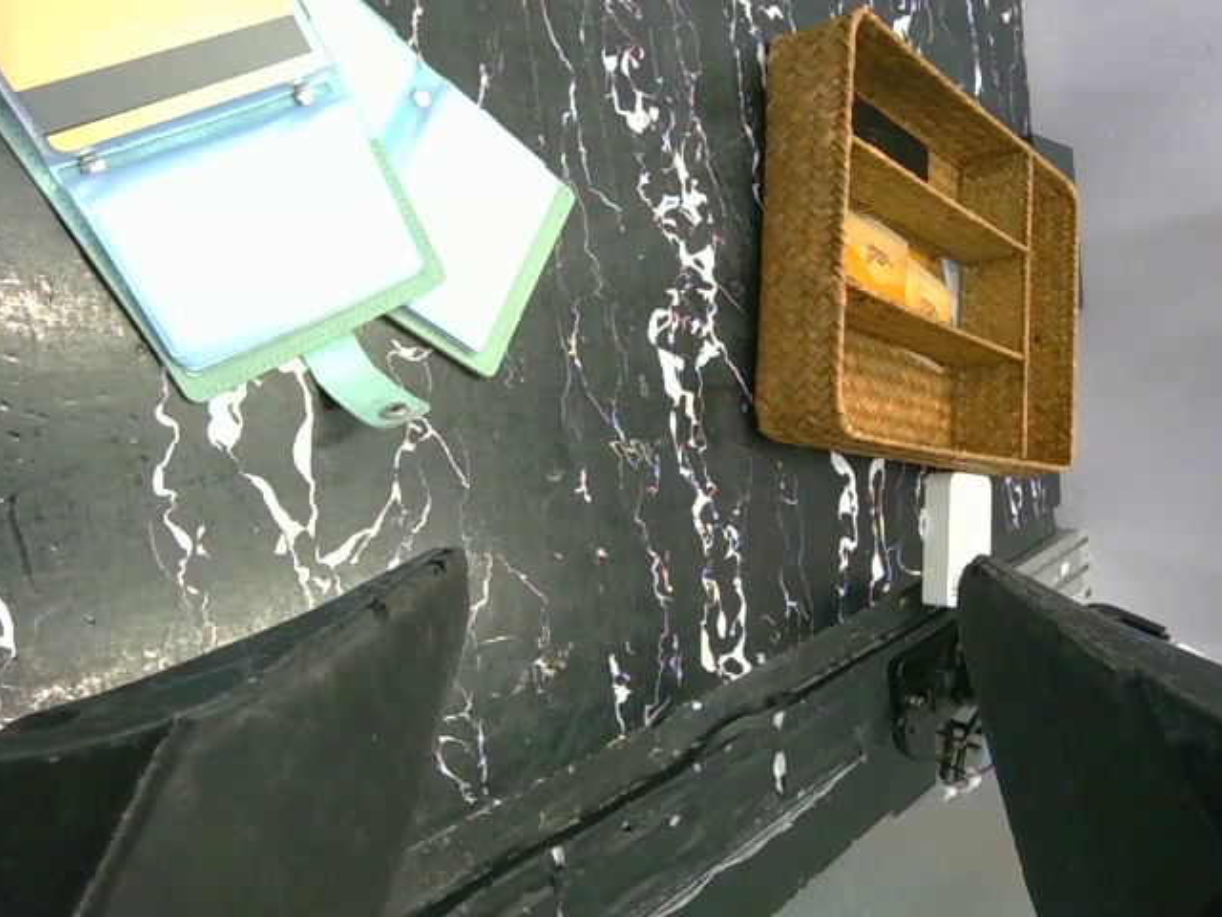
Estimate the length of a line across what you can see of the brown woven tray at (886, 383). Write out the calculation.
Physical span ≈ 26.4 cm
Edge pixels: (913, 460), (927, 63)
Span in pixels = sqrt((927 - 913)^2 + (460 - 63)^2) = 397 px
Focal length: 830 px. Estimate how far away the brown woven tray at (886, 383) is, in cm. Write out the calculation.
Distance = focal length * physical span / span in pixels = 830 * 26.4 / 397 = 55.2 cm
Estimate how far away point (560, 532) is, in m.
0.39
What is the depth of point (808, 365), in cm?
46.4
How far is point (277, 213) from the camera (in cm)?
28.6
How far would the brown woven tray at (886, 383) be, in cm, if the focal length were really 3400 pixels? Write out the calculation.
Distance = focal length * physical span / span in pixels = 3400 * 26.4 / 397 = 226.1 cm
